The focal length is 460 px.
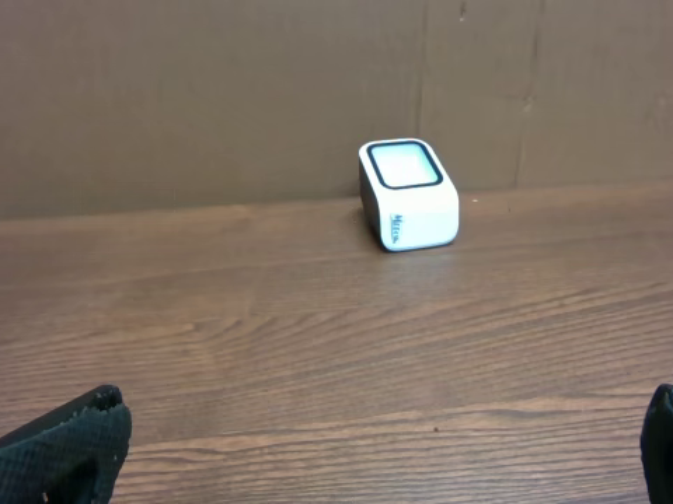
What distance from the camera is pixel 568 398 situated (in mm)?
307

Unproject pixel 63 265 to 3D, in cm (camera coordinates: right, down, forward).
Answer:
(-28.9, 1.4, 49.6)

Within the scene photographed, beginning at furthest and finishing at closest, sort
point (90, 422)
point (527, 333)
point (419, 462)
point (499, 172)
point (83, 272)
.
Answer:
1. point (499, 172)
2. point (83, 272)
3. point (527, 333)
4. point (419, 462)
5. point (90, 422)

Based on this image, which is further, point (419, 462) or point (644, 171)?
point (644, 171)

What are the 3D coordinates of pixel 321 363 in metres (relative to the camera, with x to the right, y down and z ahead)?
(-0.011, 0.085, 0.349)

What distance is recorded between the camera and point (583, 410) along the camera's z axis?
0.973 ft

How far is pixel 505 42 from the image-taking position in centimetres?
55.0

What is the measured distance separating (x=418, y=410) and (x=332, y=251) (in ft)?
0.757

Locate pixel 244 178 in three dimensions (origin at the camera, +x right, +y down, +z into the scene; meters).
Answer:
(-0.123, -0.099, 0.622)

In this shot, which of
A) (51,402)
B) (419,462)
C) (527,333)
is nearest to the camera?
(419,462)

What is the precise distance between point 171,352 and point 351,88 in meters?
0.379

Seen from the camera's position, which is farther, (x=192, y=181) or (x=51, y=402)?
(x=192, y=181)

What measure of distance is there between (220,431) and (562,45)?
58.0 cm

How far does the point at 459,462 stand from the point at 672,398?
8.34 inches

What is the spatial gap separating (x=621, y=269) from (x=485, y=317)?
0.569 feet

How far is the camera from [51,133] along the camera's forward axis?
583mm

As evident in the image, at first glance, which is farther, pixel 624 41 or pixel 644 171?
pixel 644 171

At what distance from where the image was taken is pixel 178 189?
0.625 meters

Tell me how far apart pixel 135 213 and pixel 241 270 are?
9.00 inches

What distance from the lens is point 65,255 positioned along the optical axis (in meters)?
0.518

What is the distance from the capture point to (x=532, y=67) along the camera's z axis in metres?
0.566

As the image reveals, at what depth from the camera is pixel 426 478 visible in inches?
10.32

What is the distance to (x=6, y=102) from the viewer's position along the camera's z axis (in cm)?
56.3
